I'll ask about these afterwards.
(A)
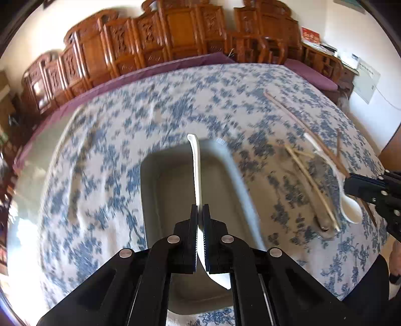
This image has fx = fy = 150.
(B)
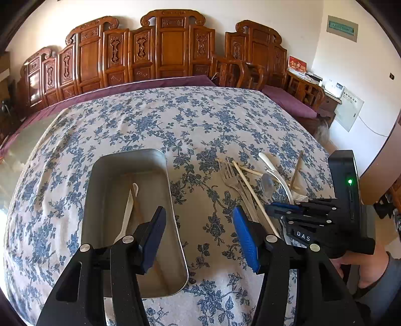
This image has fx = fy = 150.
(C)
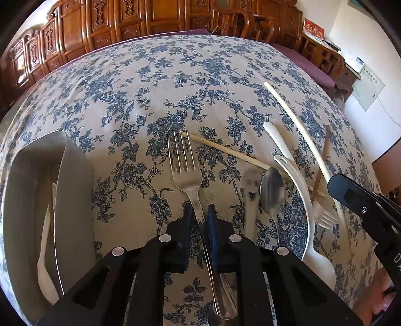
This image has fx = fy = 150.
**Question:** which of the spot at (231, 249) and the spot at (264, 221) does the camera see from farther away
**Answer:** Of the spot at (231, 249) and the spot at (264, 221), the one with the larger depth is the spot at (264, 221).

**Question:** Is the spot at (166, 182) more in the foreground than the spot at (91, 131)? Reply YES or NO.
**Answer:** YES

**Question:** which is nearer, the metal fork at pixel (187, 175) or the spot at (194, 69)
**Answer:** Between the metal fork at pixel (187, 175) and the spot at (194, 69), the one closer to the camera is the metal fork at pixel (187, 175).

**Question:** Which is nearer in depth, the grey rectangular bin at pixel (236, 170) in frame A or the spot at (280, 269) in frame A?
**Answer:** In the depth comparison of the grey rectangular bin at pixel (236, 170) in frame A and the spot at (280, 269) in frame A, the closer one is the spot at (280, 269) in frame A.

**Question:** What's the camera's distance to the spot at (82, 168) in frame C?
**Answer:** The spot at (82, 168) in frame C sits 11.2 centimetres from the camera.

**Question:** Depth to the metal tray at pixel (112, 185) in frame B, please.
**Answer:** From where the picture was taken, the metal tray at pixel (112, 185) in frame B is about 23.9 centimetres away.

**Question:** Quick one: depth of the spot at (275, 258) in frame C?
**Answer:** Looking through the camera, the spot at (275, 258) in frame C is about 6.1 centimetres away.

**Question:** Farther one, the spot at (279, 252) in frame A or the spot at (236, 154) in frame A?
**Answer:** Of the spot at (279, 252) in frame A and the spot at (236, 154) in frame A, the one farther from the camera is the spot at (236, 154) in frame A.

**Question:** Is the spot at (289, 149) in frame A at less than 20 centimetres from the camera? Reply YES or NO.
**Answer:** NO

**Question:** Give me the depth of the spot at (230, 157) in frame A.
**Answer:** Relative to the camera, the spot at (230, 157) in frame A sits at a depth of 19.7 centimetres.

